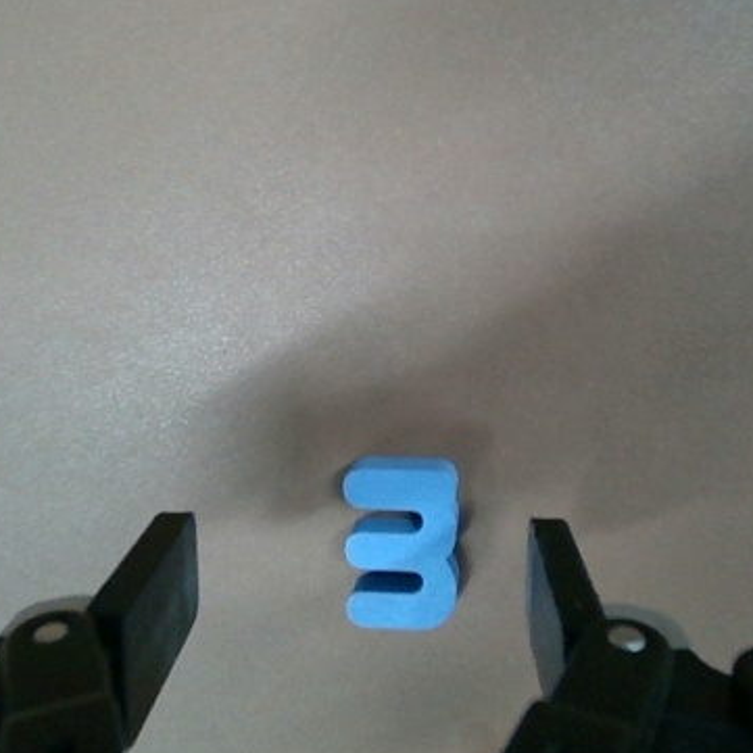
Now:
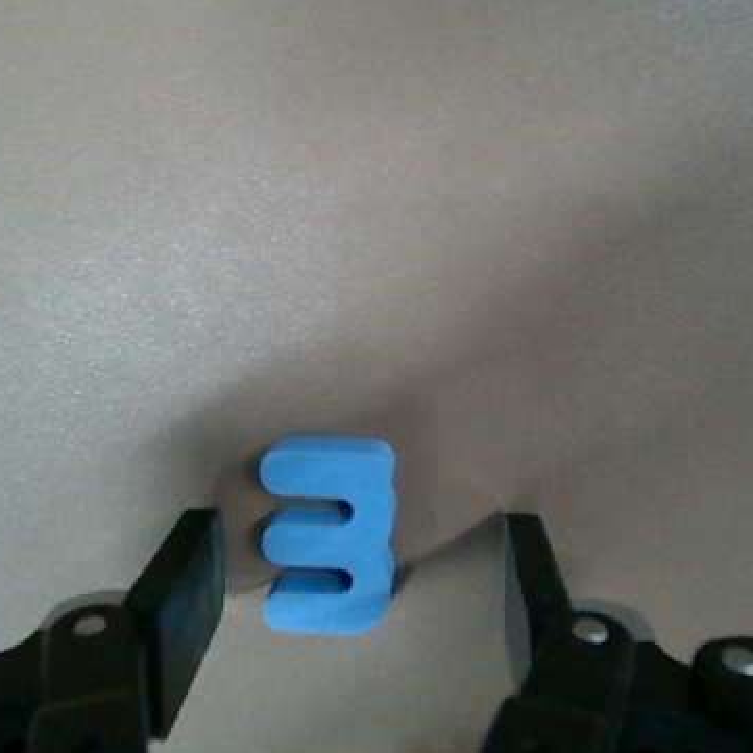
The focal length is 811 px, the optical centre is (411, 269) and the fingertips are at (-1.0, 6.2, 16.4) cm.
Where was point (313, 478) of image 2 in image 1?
[388, 493]
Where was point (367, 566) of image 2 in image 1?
[435, 570]
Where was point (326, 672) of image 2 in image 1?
[400, 664]
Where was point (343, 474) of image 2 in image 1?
[413, 489]
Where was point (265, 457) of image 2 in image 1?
[347, 476]
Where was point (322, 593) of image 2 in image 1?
[396, 593]
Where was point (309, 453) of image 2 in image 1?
[384, 471]
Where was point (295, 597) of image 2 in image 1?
[372, 596]
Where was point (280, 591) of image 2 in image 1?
[360, 591]
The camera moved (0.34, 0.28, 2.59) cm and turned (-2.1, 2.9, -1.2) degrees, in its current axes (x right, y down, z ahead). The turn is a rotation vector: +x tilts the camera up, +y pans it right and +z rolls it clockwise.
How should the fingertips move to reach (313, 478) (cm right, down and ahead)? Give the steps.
Same point in image 1: (388, 493)
Lens distortion: small
Corrected for the turn = (388, 493) rotated by (2.1, -2.9, 1.2) degrees = (343, 461)
Disparity in x = 343 − 313 = 30 px
Pixels from centre = 343 − 411 = -68 px
Depth = (focal length × move right − pixels from centre × move ahead) ÷ disparity = (811 × 0.34 − (-68) × 2.59) ÷ 30 = (275.74 − (-176.12)) ÷ 30 = 451.86 ÷ 30 = 15.1 cm
Right of the camera = (x − centre x) × depth ÷ focal length = (313 − 411) × 15.1 ÷ 811 = -1.8 cm
Down from the camera = (y − centre y) × depth ÷ focal length = (478 − 269) × 15.1 ÷ 811 = 3.9 cm
From the fingertips = (right, down, depth) − fingertips = (-1.8, 3.9, 15.1) − (-1.0, 6.2, 16.4) = (-0.8, -2.3, -1.3) cm
Is that point where the fingertips would close? no
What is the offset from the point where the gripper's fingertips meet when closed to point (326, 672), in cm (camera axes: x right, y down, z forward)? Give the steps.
Same point in image 1: (400, 664)
Lens distortion: small
Corrected for the turn = (400, 664) rotated by (2.1, -2.9, 1.2) degrees = (352, 628)
Disparity in y = 628 − 672 = -44 px
Pixels from centre = 628 − 269 = 359 px
Depth = (focal length × move down − pixels from centre × move ahead) ÷ disparity = (811 × 0.28 − 359 × 2.59) ÷ (-44) = (227.08 − 929.81) ÷ (-44) = -702.73 ÷ (-44) = 16.0 cm
Right of the camera = (x − centre x) × depth ÷ focal length = (326 − 411) × 16.0 ÷ 811 = -1.7 cm
Down from the camera = (y − centre y) × depth ÷ focal length = (672 − 269) × 16.0 ÷ 811 = 8.0 cm
From the fingertips = (right, down, depth) − fingertips = (-1.7, 8.0, 16.0) − (-1.0, 6.2, 16.4) = (-0.7, 1.8, -0.4) cm
Is that point where the fingertips would close? maybe
